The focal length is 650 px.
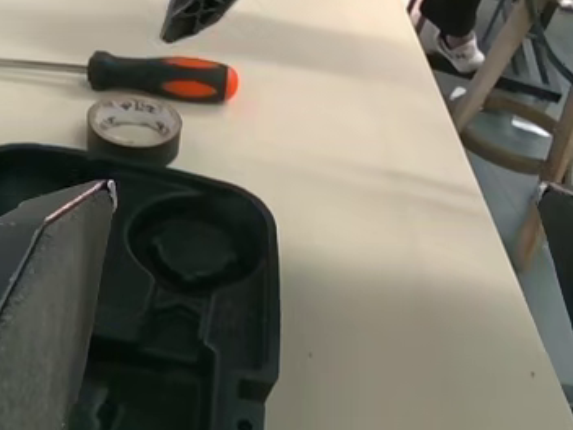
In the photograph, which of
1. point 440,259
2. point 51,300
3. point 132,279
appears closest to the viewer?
point 51,300

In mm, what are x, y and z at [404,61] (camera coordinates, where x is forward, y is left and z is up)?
(499, -92, 121)

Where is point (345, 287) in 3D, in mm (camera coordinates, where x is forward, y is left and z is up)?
(291, -26, -32)

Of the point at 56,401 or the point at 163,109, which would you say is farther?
the point at 163,109

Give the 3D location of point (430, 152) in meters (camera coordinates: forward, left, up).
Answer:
(0.399, -0.089, 0.039)

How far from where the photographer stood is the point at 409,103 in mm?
444

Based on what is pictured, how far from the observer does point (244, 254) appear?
268 millimetres

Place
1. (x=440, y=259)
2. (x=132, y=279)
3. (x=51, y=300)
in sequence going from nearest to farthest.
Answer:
(x=51, y=300) → (x=132, y=279) → (x=440, y=259)

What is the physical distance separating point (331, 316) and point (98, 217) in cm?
19.0

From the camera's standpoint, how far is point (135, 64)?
0.378 m

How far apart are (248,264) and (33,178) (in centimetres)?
10.1

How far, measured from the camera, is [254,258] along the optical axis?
26.5 centimetres

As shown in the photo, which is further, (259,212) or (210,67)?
(210,67)

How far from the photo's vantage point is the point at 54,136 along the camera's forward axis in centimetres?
33.6

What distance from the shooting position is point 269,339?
0.751 ft

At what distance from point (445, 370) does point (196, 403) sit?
0.343 feet

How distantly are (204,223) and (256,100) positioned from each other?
0.480 feet

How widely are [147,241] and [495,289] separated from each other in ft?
0.552

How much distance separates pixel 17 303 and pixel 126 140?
265 millimetres

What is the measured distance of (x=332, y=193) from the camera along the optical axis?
13.49 inches

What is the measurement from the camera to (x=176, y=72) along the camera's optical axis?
38.0 cm

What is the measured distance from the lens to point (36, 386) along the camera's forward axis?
0.234 ft

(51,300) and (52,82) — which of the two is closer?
(51,300)
